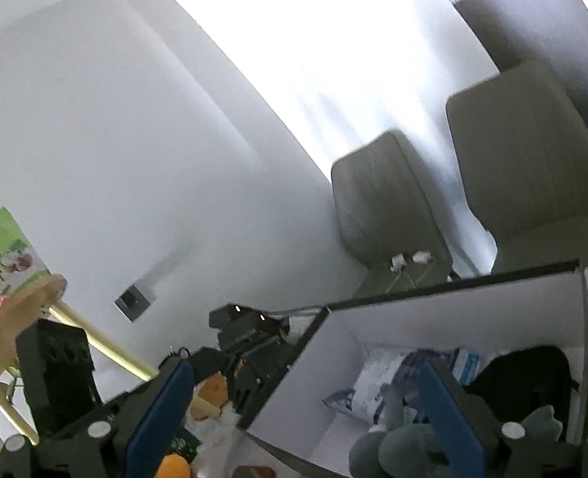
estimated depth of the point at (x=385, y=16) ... 91.0 cm.
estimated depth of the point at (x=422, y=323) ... 33.8 cm.
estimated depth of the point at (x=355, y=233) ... 131.2 cm.
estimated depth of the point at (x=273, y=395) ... 34.8 cm.
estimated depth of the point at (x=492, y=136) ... 85.4 cm.
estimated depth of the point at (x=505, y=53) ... 73.6 cm.
